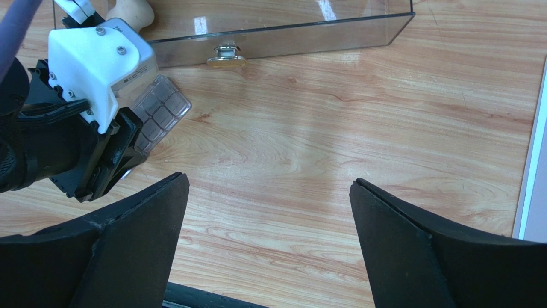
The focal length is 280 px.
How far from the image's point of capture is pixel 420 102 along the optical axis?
0.288m

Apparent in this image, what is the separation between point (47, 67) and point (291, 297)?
0.319m

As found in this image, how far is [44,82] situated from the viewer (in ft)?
0.667

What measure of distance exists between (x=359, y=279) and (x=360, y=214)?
0.213 m

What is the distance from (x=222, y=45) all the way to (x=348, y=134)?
0.158 metres

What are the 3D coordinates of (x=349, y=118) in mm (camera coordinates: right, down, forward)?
(87, -38, 299)

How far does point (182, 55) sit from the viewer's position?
28.4cm

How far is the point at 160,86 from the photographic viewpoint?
0.316m

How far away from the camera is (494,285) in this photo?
0.183 feet

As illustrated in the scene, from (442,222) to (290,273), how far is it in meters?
0.257

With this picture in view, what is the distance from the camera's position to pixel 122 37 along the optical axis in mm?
185

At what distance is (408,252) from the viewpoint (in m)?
0.086

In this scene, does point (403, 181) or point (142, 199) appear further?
point (403, 181)

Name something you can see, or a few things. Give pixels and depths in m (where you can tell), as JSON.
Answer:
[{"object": "gold knob", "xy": [226, 55], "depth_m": 0.267}, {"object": "beige sponge", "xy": [131, 9]}]

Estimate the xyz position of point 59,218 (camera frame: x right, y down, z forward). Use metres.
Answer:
(-0.273, 0.085, 0.354)

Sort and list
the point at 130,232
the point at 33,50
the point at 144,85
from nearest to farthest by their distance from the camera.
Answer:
the point at 130,232 → the point at 144,85 → the point at 33,50

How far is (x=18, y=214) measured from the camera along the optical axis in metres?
0.362

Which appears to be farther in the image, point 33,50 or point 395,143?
point 33,50
